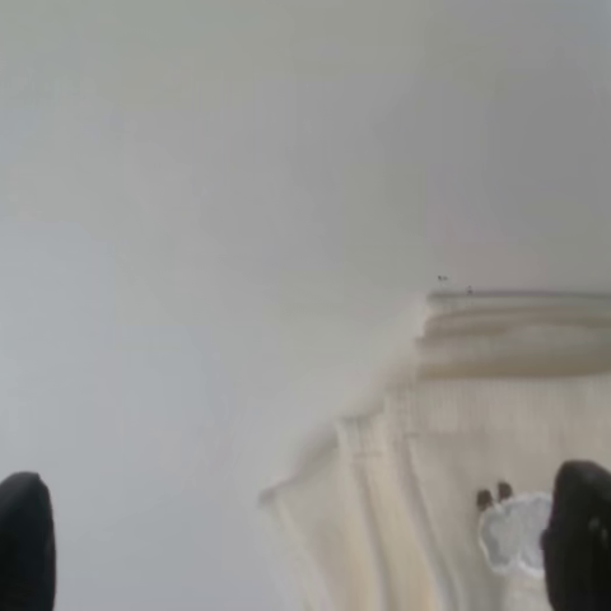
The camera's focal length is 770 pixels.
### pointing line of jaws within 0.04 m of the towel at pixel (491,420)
No.

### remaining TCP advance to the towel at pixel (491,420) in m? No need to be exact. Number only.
0.09

